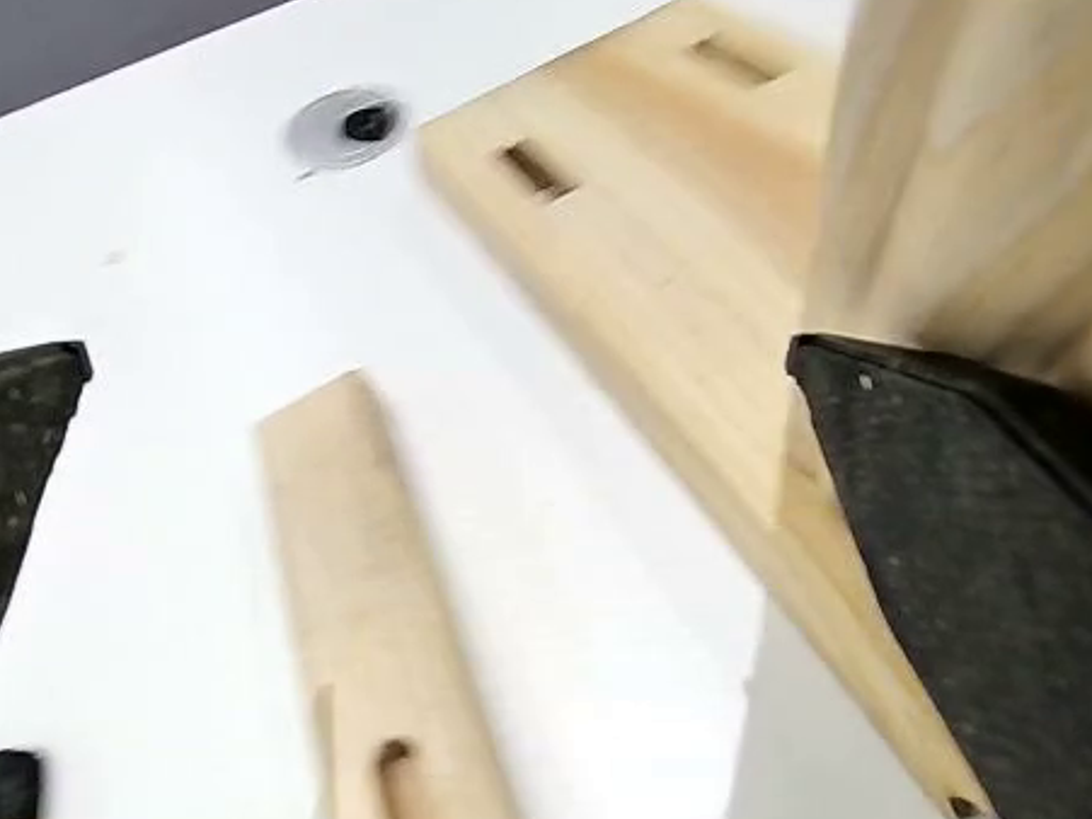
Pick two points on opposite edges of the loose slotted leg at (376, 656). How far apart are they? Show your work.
Real span ~ 3.9 cm
Edges: (304, 681), (458, 629)
Apparent span = sqrt((458 - 304)**2 + (681 - 629)**2) = 163 px
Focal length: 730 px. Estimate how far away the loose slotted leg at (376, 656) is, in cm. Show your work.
Distance = focal length * real span / apparent span = 730 * 3.9 / 163 = 17.5 cm
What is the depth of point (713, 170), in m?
0.251
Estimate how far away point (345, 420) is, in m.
0.228
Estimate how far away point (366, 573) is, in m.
0.192
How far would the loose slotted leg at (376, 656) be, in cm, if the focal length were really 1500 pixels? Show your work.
Distance = focal length * real span / apparent span = 1500 * 3.9 / 163 = 35.9 cm
